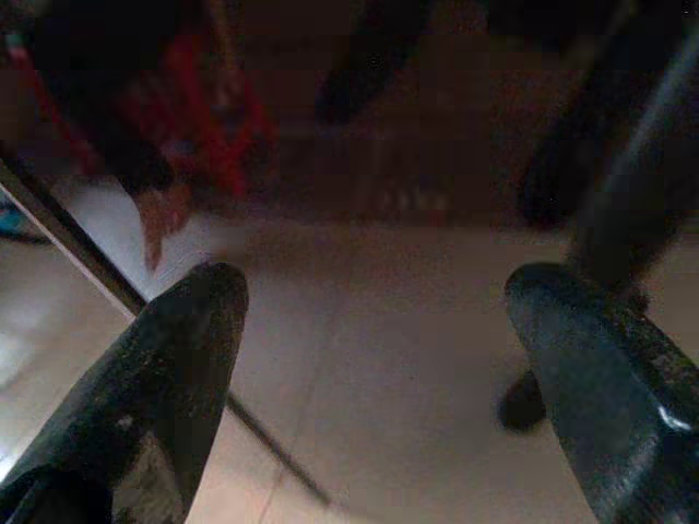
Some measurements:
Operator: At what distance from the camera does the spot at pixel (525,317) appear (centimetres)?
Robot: 9.2 cm
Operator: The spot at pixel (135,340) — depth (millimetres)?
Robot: 65 mm
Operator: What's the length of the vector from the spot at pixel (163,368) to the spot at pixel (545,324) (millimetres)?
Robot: 66 mm
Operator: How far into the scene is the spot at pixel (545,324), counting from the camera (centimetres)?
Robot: 8.4 cm
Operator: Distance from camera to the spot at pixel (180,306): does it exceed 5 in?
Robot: No
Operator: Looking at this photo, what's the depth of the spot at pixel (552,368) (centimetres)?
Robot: 8.1 cm
